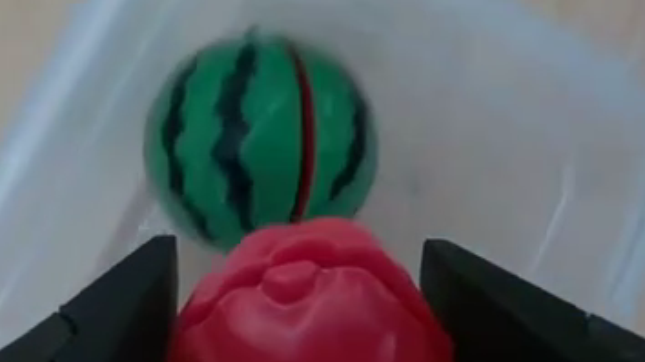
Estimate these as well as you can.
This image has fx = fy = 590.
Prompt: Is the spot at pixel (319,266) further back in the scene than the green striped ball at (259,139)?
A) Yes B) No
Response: B

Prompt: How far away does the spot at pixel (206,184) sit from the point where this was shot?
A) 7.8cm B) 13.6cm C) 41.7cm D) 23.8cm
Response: B

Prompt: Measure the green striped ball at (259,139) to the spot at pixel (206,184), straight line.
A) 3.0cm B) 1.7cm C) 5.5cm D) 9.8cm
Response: B

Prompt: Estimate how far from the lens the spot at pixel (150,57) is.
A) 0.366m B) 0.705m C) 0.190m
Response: C

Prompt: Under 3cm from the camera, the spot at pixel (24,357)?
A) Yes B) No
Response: B

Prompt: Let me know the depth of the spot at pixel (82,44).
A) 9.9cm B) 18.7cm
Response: B

